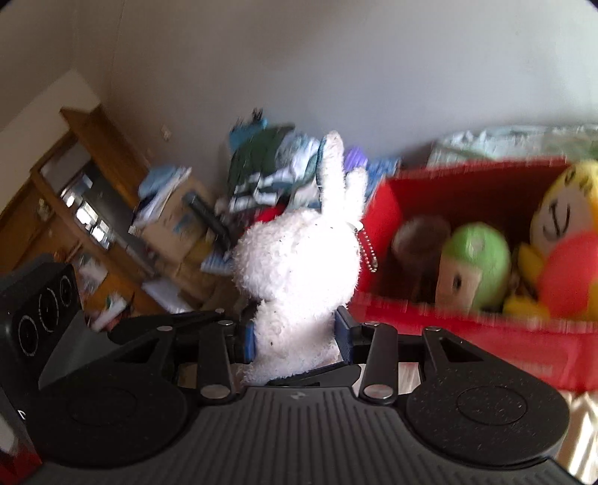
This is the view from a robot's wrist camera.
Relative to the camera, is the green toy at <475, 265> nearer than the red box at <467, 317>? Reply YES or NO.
NO
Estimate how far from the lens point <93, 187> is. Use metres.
The depth of point <93, 187> is 3.265 metres.
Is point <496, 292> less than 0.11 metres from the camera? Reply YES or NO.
NO
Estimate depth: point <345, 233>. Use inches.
The camera is separated from point <345, 233> by 5.1 inches.
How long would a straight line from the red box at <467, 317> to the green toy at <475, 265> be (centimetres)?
Measured in 3D, the distance from the red box at <467, 317> to the green toy at <475, 265> is 6.4 centimetres.
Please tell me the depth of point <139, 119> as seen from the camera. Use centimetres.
The distance between the lens and point <139, 119> is 156.5 centimetres.
